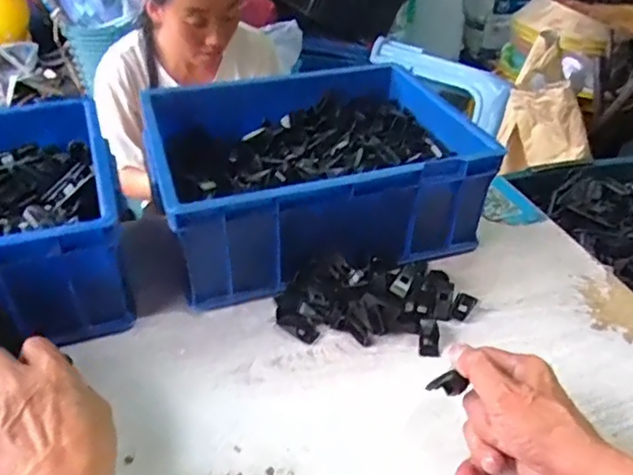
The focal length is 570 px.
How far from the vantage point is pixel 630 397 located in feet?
1.592

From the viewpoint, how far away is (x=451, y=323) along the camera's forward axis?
55.2 cm

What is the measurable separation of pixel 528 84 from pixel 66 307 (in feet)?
4.661

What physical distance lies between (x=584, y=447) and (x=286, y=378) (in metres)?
0.241

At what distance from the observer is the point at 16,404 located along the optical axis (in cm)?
39.8

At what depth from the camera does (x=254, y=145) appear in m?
0.727

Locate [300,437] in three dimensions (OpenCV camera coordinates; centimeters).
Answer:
(-1.3, 16.0, 45.2)

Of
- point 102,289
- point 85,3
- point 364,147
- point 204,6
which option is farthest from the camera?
point 85,3

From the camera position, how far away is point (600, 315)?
1.844 feet

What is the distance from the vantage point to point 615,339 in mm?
539

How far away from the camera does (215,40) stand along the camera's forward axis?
1058 mm

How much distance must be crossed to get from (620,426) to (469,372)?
15.9cm

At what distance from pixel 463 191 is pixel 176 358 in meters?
0.330

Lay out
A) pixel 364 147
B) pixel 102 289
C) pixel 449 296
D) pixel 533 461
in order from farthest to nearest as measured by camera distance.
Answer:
pixel 364 147 → pixel 449 296 → pixel 102 289 → pixel 533 461

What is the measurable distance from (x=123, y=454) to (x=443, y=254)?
0.377 m

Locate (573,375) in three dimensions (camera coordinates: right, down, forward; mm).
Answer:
(228, 122, 504)

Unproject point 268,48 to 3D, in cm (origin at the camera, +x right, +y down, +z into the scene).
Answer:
(-10.4, -41.2, 123.7)

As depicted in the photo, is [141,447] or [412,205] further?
[412,205]

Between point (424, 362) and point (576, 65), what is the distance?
1.594 metres

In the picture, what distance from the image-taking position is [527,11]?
219.4cm

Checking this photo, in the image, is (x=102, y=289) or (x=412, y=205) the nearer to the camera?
(x=102, y=289)

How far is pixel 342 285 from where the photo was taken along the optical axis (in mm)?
565

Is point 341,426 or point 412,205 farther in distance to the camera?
point 412,205
